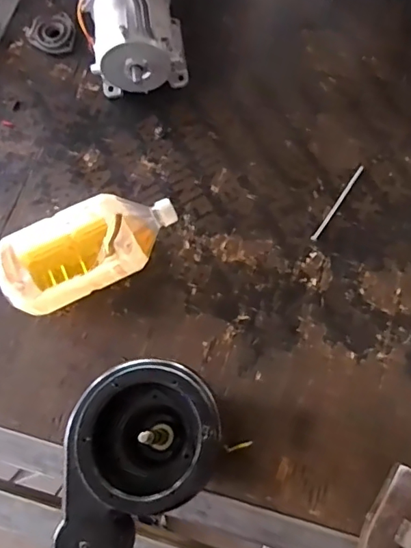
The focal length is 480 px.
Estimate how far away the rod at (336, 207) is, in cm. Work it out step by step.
Edges: (363, 165), (311, 241)
Physical size ≈ 12.0 cm
Apparent size = √((363 - 311)² + (241 - 165)²) = 92 px
Distance from the camera = focal length · physical size / apparent size = 480 · 12.0 / 92 = 62.6 cm
